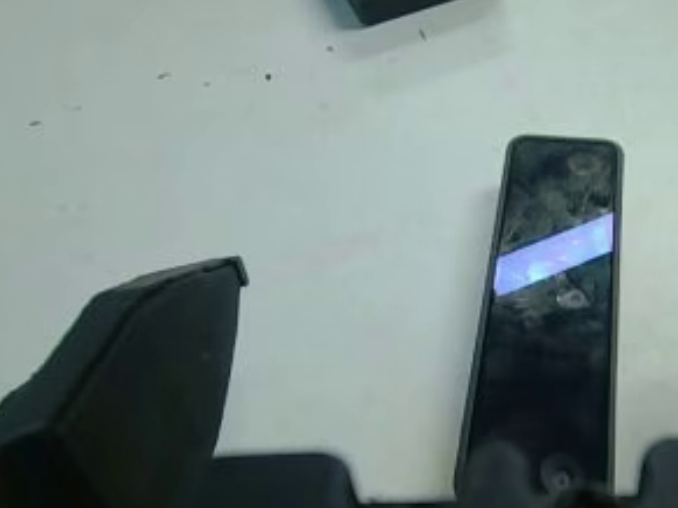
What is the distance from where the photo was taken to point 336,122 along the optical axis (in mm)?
204

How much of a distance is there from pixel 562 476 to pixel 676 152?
0.101 m

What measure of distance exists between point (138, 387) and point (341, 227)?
0.095m

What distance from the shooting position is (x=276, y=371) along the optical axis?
16.0 cm

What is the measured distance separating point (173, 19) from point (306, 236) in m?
0.106

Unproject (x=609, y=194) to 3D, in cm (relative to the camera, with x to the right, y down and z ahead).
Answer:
(6.1, -1.4, 15.1)

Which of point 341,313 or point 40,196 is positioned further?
point 40,196

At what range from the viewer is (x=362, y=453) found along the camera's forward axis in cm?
14.4

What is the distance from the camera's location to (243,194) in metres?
0.194

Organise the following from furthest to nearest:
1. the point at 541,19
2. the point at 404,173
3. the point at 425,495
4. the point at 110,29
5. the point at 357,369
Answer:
the point at 110,29, the point at 541,19, the point at 404,173, the point at 357,369, the point at 425,495

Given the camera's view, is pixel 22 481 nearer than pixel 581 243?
Yes

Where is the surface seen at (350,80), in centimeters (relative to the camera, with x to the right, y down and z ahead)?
(0.4, -5.1, 21.4)

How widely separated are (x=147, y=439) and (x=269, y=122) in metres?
0.132

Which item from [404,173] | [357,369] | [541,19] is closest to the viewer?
[357,369]

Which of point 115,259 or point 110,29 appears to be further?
point 110,29

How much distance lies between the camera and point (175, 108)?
0.722ft

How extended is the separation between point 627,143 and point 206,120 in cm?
11.9

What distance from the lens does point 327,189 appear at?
18.9cm

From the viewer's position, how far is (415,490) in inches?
5.35

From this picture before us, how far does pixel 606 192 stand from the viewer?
0.152 meters

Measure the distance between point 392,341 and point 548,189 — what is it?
5.0 cm

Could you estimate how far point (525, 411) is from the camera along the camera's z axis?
12.5 cm

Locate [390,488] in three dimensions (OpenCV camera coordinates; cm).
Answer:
(1.0, 4.7, 13.8)
